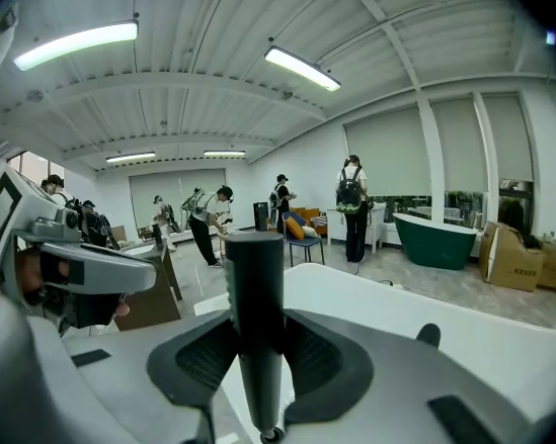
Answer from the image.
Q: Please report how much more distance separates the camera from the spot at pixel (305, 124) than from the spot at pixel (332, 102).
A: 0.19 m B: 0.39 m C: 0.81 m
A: C
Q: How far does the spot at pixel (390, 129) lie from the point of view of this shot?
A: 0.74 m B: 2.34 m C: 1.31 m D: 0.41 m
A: B
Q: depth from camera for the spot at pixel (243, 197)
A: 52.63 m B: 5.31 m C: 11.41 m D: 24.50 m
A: B
